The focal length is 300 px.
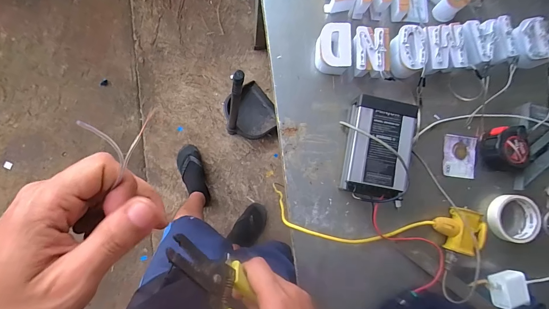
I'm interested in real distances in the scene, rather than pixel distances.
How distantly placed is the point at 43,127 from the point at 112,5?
2.044 ft

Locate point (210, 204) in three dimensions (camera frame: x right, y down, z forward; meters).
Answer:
(-0.280, 0.217, 1.297)

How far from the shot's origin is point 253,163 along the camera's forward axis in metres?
1.332

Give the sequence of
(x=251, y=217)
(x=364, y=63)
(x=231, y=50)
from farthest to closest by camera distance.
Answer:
(x=231, y=50) → (x=251, y=217) → (x=364, y=63)

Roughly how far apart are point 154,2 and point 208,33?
0.277m

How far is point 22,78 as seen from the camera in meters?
1.316

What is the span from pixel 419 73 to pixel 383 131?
6.04 inches

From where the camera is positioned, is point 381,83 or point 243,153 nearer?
point 381,83

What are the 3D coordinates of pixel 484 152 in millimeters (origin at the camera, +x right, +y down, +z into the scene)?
(432, -4, 609)

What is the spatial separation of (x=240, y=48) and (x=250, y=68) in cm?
10.2

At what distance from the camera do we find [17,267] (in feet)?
0.490

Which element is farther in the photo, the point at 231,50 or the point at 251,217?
the point at 231,50

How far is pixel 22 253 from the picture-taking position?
0.496 ft

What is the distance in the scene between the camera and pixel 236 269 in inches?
10.83

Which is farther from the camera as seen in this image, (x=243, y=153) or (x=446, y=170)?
(x=243, y=153)

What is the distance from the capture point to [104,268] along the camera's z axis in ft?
0.535

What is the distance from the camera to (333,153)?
1.878 feet

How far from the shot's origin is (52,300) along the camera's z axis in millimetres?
152

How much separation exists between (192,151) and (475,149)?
1031 millimetres

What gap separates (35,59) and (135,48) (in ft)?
1.460

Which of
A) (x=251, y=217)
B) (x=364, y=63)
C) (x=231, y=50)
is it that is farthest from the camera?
(x=231, y=50)

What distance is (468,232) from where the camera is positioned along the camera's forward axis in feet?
1.773

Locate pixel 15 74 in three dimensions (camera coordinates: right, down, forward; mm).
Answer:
(-1150, -355, 1315)
